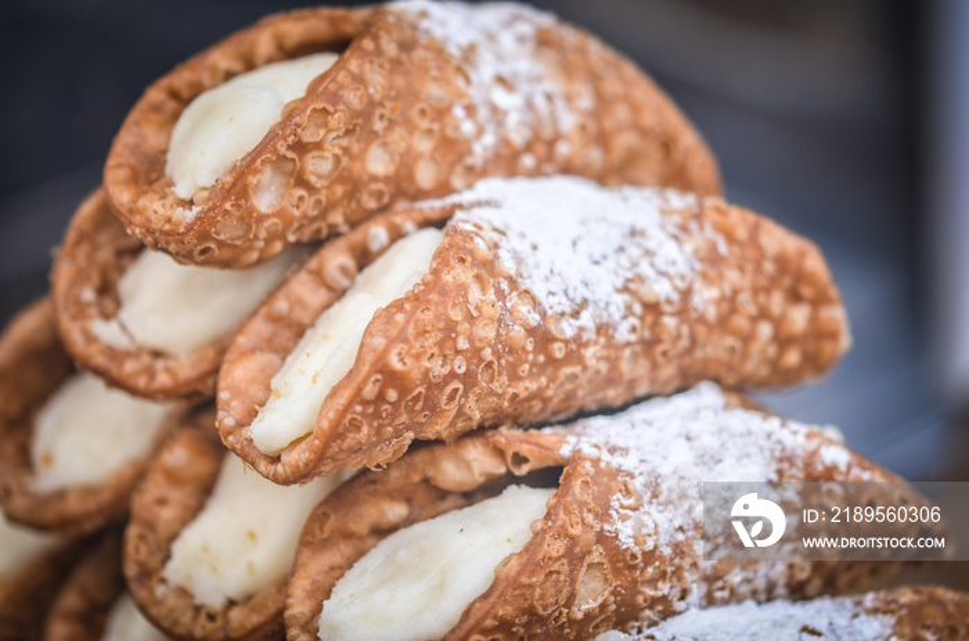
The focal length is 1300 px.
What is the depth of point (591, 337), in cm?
22.9
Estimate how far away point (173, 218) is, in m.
0.21
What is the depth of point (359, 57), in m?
0.22
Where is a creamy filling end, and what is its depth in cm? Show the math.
Location: (337, 342)
Edge pixels: (256, 445), (425, 229)
Size in the image = √((425 − 256)² + (445 − 229)²) = 274 px
True size ≈ 4.4 cm
Depth = focal length × true size ÷ size in the image = 1300 × 4.4 ÷ 274 = 20.9 cm
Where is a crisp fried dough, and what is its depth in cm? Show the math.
Location: (533, 332)
Edge pixels: (223, 382), (827, 266)
Size in the image = √((827 − 223)² + (382 − 266)²) = 615 px
True size ≈ 10.7 cm
Depth = focal length × true size ÷ size in the image = 1300 × 10.7 ÷ 615 = 22.6 cm
